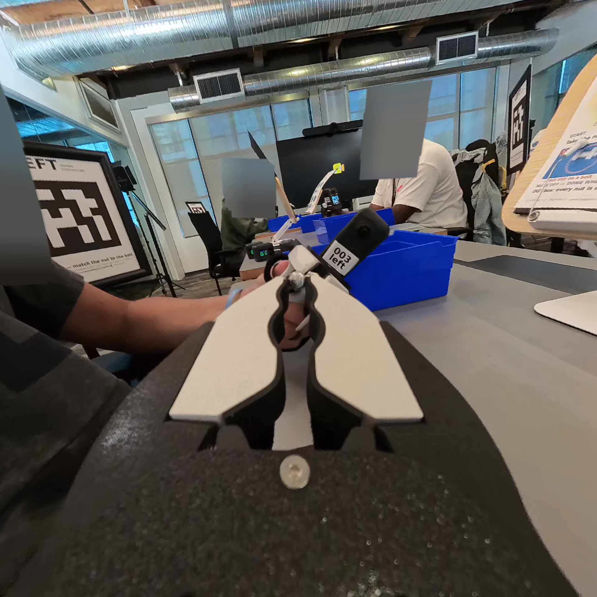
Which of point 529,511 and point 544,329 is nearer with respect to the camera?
point 529,511

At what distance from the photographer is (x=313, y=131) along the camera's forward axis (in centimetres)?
351.8

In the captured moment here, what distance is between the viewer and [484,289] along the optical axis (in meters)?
0.447

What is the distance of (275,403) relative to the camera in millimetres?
72

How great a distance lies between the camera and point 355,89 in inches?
167.61

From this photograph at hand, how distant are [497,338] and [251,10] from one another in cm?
363.7

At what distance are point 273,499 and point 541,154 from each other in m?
0.489

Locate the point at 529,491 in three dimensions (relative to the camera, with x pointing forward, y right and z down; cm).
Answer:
(15.9, 14.7, 12.2)

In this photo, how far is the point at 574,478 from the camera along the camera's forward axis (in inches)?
6.33

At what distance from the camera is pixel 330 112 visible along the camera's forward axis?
14.161 feet

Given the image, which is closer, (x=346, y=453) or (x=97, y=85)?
(x=346, y=453)

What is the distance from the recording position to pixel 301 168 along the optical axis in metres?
3.750

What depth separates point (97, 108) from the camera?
348.6 centimetres

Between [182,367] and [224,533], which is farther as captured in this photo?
[182,367]

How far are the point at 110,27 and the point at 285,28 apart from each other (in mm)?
1694

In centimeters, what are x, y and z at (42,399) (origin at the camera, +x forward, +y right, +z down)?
(23.4, -23.9, 9.4)

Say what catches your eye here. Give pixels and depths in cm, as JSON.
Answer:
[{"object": "counter", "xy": [484, 339], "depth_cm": 31.2}]

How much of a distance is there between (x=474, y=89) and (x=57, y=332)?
6.901 meters
